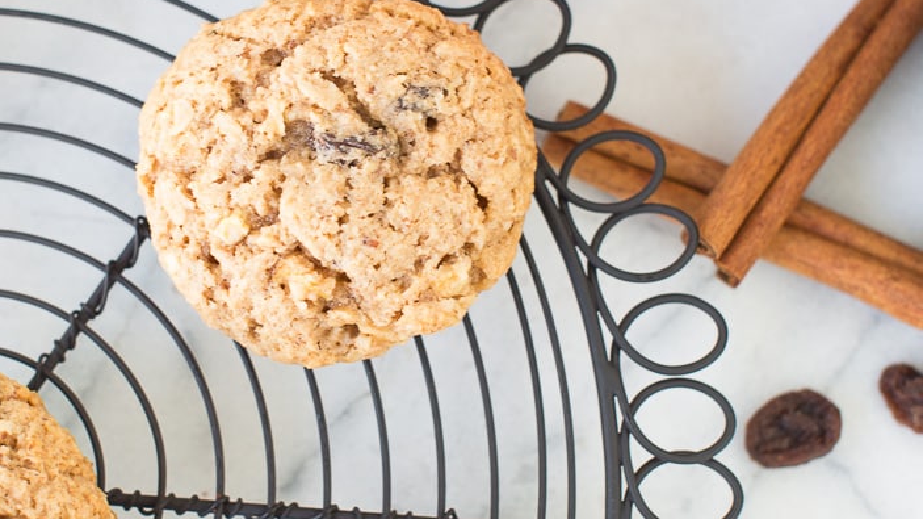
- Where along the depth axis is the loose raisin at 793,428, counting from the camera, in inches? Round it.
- Approximately 14 inches
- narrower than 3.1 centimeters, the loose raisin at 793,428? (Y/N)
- Y
